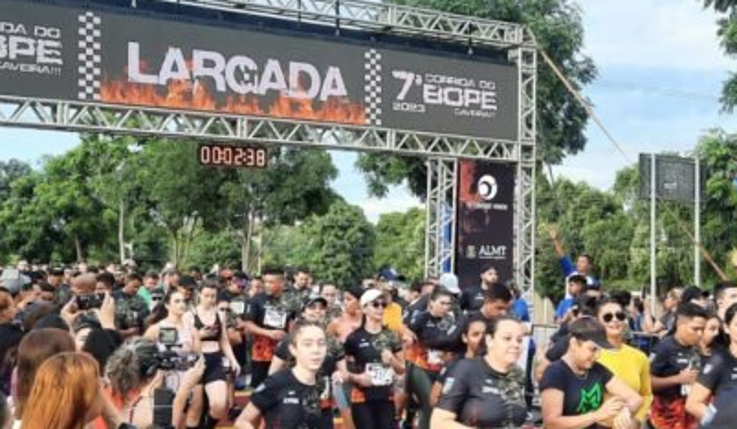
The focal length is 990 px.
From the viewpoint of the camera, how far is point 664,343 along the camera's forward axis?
7.19m

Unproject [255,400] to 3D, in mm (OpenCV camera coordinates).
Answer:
(-601, 1011, 5452)

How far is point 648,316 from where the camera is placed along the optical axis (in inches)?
547

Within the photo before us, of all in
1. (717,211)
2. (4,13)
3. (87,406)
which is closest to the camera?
(87,406)

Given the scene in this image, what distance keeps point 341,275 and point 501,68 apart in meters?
37.2

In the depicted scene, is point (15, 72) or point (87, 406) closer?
point (87, 406)

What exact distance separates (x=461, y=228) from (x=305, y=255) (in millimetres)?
46826

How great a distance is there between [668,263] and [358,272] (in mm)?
23201

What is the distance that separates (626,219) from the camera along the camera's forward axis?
42.6 meters

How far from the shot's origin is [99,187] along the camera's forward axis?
158 feet

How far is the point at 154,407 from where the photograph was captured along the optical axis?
471 centimetres

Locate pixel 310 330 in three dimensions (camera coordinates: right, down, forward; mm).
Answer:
(-309, 643, 5510)

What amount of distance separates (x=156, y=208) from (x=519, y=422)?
4022 cm

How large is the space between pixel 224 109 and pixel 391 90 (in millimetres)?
2965

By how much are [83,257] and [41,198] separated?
376 centimetres

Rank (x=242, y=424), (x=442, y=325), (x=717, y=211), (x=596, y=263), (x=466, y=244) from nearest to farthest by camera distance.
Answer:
(x=242, y=424) → (x=442, y=325) → (x=466, y=244) → (x=717, y=211) → (x=596, y=263)

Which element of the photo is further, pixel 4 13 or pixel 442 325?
pixel 4 13

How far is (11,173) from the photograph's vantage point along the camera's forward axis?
265ft

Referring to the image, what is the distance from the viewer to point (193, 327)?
30.9 ft

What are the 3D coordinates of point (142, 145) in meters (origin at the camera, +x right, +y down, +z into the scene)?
(-9.09, -2.78, 41.62)

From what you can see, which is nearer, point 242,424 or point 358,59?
point 242,424

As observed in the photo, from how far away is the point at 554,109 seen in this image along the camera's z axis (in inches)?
1142

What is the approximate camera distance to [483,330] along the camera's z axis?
18.9 ft
